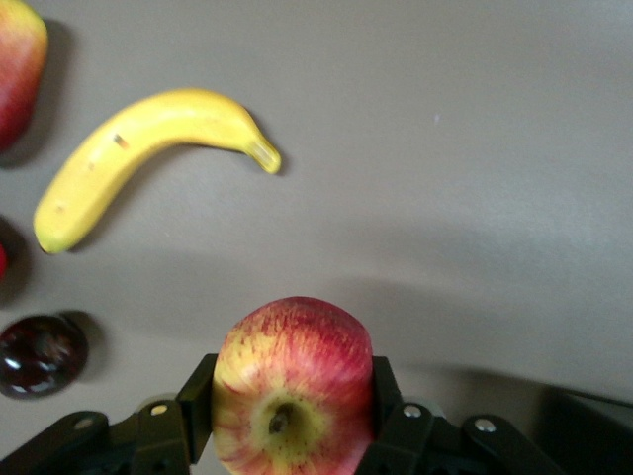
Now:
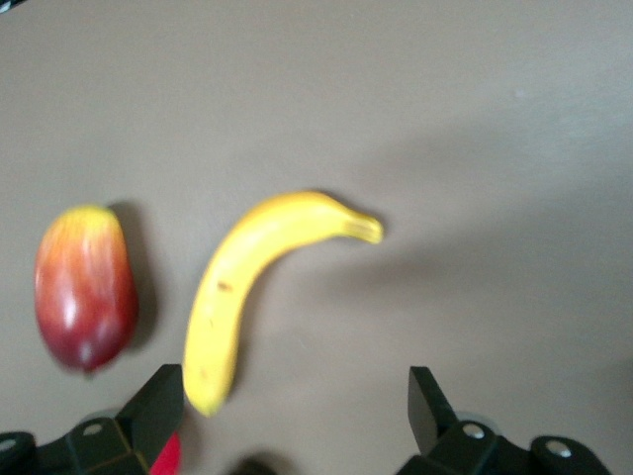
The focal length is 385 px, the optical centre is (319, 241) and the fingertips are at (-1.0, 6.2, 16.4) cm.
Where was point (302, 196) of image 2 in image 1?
[225, 101]
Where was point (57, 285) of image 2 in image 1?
out of view
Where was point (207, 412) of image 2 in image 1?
[47, 246]
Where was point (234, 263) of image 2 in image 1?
[139, 126]
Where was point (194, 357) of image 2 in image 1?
[58, 190]
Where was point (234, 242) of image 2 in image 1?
[148, 108]
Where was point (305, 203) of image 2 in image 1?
[225, 107]
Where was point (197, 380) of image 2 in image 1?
[50, 212]
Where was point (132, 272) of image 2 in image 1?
[39, 87]
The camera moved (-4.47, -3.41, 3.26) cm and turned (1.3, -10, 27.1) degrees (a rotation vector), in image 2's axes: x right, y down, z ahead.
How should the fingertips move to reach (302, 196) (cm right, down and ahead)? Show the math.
In image 1: (225, 101)
Lens distortion: small
Corrected for the turn = (225, 101) rotated by (-1.3, 10, -27.1) degrees = (243, 156)
Parallax in x = 243 - 302 = -59 px
Pixels from centre = 243 - 319 = -76 px
Depth = (focal length × move right - pixels from centre × move ahead) / parallax = (385 × (-4.47) - (-76) × 3.26) / (-59) = (-1720.95 - (-247.76)) / (-59) = -1473.19 / (-59) = 25.0 cm
Right of the camera = (x - centre x) × depth / focal length = (302 - 319) × 25.0 / 385 = -1.1 cm
Down from the camera = (y - centre y) × depth / focal length = (196 - 241) × 25.0 / 385 = -2.9 cm
From the fingertips = (right, down, depth) - fingertips = (-1.1, -2.9, 25.0) - (-1.0, 6.2, 16.4) = (-0.1, -9.1, 8.6) cm
Is that point where the fingertips would close? no
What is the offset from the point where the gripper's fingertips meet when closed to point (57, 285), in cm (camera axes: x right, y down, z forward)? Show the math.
In image 1: out of view, so can't triangulate
Depth by eye ≈ 25.2 cm
Right of the camera ≈ -17.4 cm
Down from the camera ≈ 2.9 cm
From the fingertips = (right, down, depth) - fingertips = (-17.4, 2.9, 25.2) - (-1.0, 6.2, 16.4) = (-16.4, -3.3, 8.8) cm
Is that point where the fingertips would close? no
